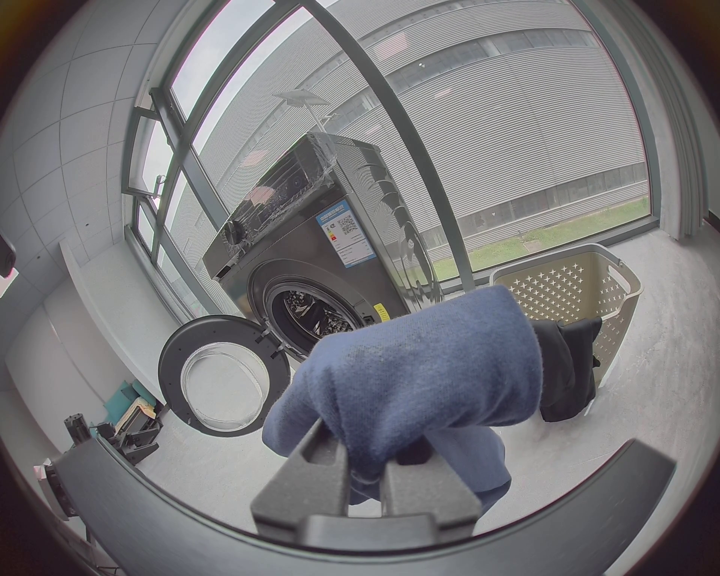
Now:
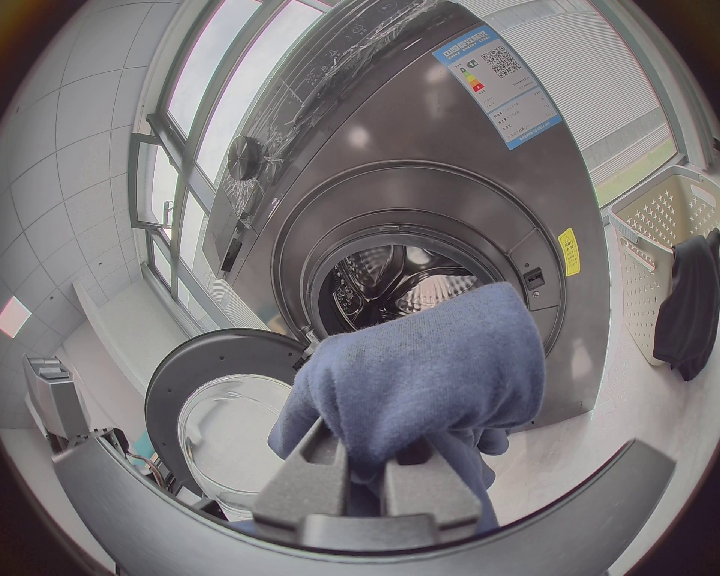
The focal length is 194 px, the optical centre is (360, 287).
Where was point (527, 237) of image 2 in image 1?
[361, 302]
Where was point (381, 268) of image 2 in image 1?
hidden
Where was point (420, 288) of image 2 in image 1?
hidden
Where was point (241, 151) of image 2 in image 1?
[232, 229]
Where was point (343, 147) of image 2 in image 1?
[280, 248]
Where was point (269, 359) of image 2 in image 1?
[242, 334]
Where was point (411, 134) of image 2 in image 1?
[307, 253]
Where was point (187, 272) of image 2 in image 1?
[170, 240]
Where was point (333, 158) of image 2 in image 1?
[277, 251]
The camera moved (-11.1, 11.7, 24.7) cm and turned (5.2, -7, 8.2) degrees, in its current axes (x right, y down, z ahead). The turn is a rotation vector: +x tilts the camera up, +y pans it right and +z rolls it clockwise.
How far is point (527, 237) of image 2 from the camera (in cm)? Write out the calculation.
Match in image 1: (361, 302)
Lens distortion: too large to triangulate
Depth by eye: about 15.7 cm
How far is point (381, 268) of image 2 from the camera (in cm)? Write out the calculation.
Match in image 1: hidden, so can't triangulate
Depth by eye: about 58.3 cm
